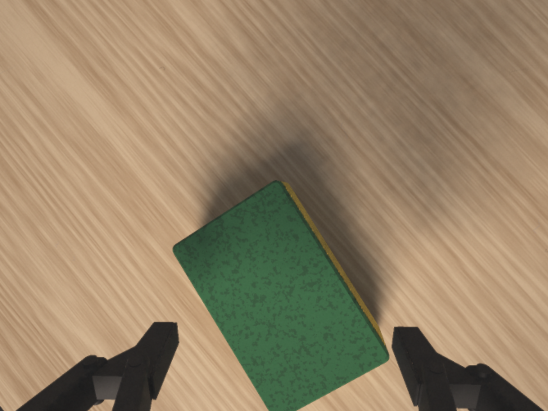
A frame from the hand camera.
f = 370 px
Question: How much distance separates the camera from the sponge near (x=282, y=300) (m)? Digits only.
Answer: 0.161

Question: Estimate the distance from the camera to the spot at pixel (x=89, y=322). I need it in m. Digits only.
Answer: 0.212

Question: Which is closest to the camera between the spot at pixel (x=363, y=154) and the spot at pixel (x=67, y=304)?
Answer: spot at pixel (x=363, y=154)

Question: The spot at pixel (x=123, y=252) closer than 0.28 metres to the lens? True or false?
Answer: True.

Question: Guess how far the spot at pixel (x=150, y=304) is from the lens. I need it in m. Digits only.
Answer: 0.206

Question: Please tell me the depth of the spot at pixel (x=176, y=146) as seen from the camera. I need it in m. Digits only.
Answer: 0.201

